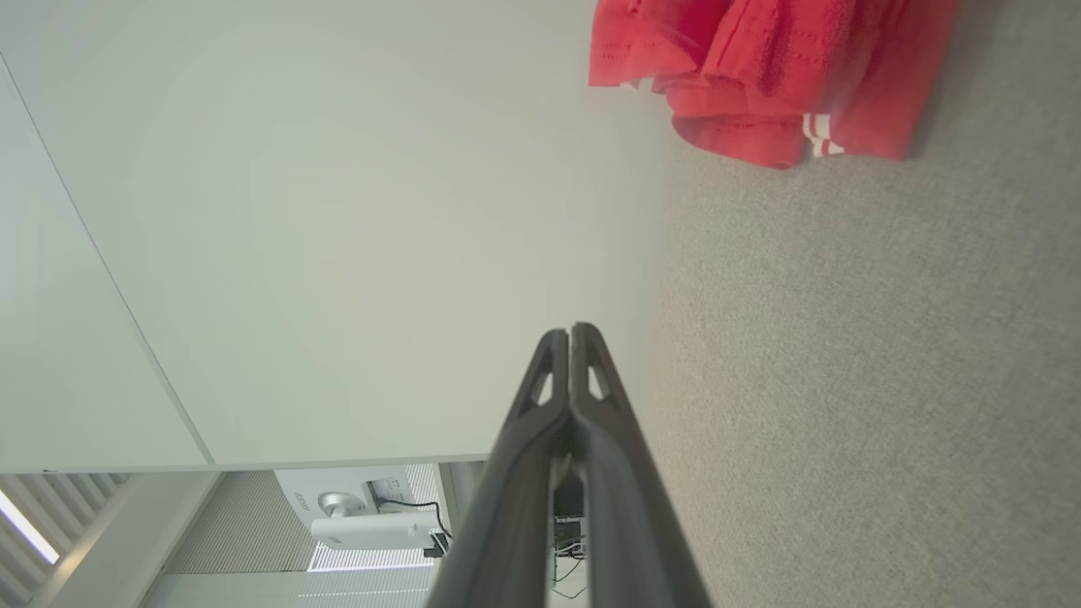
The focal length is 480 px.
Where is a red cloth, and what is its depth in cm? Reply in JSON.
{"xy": [776, 10], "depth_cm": 13.9}
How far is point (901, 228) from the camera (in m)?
0.159
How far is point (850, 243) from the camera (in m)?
0.184
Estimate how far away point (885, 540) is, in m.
0.172
